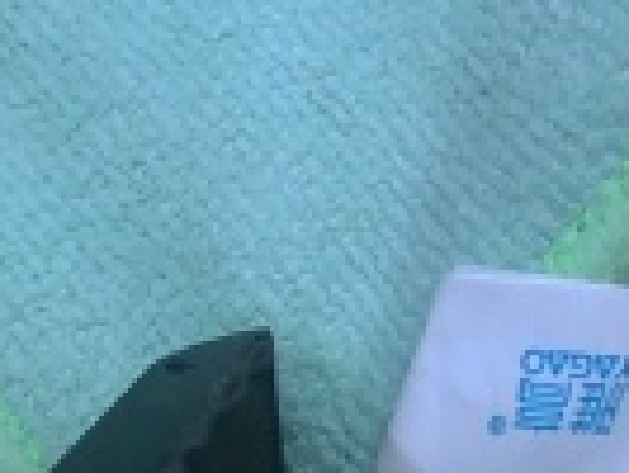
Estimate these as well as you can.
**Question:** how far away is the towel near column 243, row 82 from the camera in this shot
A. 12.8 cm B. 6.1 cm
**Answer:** A. 12.8 cm

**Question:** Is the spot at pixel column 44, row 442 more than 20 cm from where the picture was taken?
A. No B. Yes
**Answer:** A. No

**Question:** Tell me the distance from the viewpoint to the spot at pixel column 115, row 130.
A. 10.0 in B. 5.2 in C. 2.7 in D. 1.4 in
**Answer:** B. 5.2 in

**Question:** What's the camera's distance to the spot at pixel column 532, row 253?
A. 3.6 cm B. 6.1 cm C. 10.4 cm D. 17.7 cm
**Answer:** C. 10.4 cm

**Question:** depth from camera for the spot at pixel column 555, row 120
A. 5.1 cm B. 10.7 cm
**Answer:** B. 10.7 cm

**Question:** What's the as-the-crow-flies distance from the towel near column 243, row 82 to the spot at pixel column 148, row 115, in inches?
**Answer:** 0.5 in.

